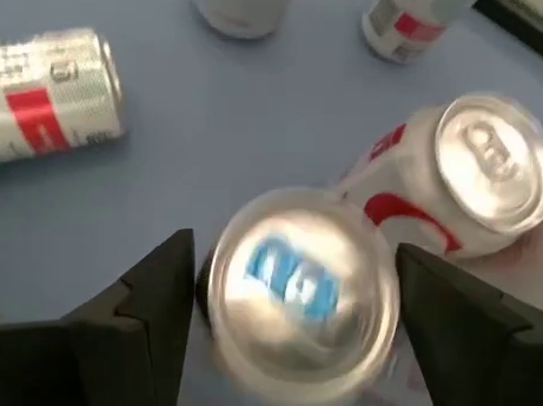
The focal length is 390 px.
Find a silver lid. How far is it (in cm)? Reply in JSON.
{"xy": [303, 294], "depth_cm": 9.1}
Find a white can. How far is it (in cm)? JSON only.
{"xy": [242, 6], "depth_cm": 23.4}
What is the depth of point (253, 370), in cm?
8.6
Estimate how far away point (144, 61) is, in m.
0.24
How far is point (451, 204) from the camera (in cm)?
13.6
